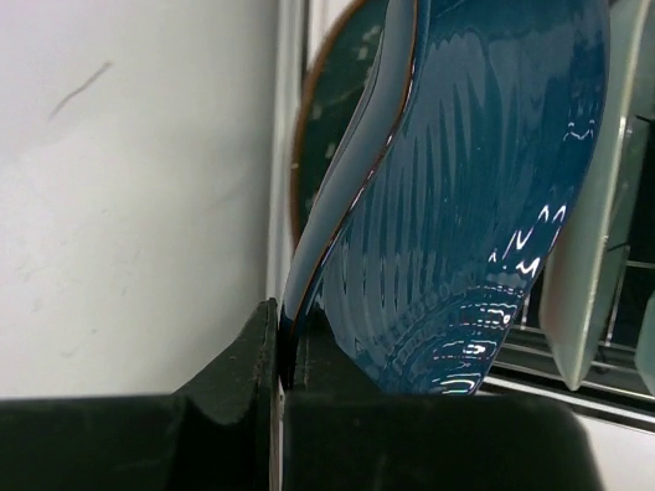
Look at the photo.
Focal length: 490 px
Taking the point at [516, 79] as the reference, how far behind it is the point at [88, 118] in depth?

Around 0.237 meters

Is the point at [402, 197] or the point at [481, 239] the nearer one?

The point at [402, 197]

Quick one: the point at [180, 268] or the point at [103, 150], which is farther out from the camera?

The point at [180, 268]

